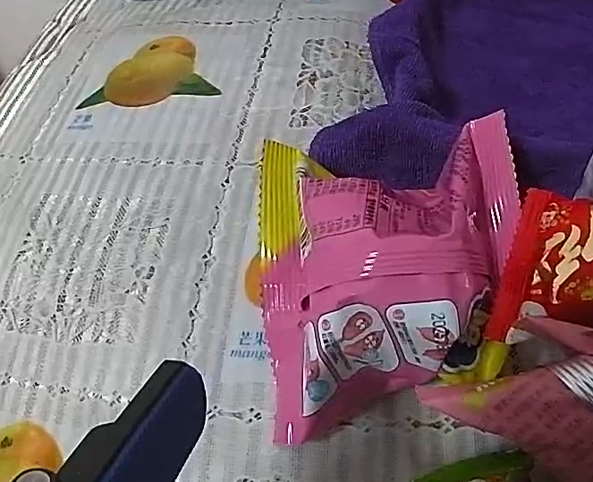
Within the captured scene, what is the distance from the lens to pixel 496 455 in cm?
14.2

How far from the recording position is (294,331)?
6.79 inches

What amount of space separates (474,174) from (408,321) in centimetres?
6.3

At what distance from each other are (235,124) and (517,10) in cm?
20.8

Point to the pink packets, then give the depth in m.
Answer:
(389, 278), 0.154 m

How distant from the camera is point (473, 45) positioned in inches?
11.92

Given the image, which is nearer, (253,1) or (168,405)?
(168,405)

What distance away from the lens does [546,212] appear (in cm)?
16.1

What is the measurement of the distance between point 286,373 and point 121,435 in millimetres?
94

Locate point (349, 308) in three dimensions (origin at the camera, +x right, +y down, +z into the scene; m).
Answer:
(0.015, 0.019, 0.156)

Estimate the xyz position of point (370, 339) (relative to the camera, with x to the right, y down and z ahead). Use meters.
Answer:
(0.021, 0.029, 0.159)

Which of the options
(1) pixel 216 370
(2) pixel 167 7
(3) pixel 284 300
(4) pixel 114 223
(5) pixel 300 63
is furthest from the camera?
(2) pixel 167 7

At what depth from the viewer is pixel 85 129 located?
0.941 feet

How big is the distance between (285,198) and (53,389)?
12.1cm

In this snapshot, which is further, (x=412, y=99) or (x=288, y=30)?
(x=288, y=30)

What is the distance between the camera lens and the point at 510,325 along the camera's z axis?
0.160 meters

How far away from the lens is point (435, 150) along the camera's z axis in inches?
8.38

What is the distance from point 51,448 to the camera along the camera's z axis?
18.5 cm
